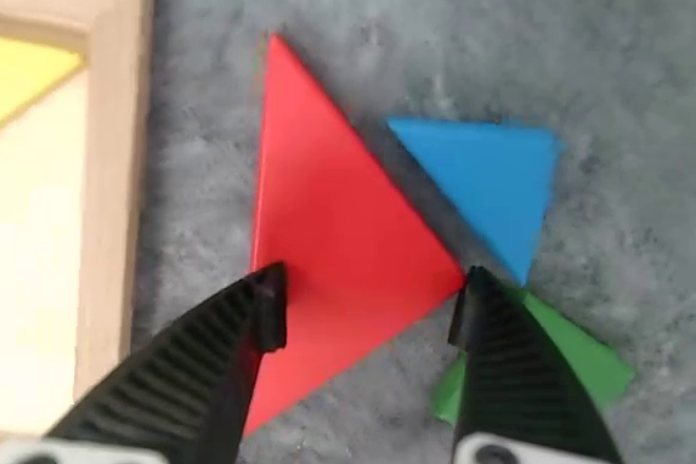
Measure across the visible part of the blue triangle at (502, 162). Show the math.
Physical size ≈ 2.3 cm
Edge pixels: (453, 204), (543, 129)
Size in the image = √((543 − 453)² + (204 − 129)²) = 117 px
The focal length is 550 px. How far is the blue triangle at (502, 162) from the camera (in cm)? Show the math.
Depth = focal length × physical size / size in the image = 550 × 2.3 / 117 = 10.8 cm
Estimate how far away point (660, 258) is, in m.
0.125
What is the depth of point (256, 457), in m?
0.142
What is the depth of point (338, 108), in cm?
11.1
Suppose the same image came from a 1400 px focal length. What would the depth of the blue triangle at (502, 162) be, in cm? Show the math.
Depth = focal length × physical size / size in the image = 1400 × 2.3 / 117 = 27.5 cm
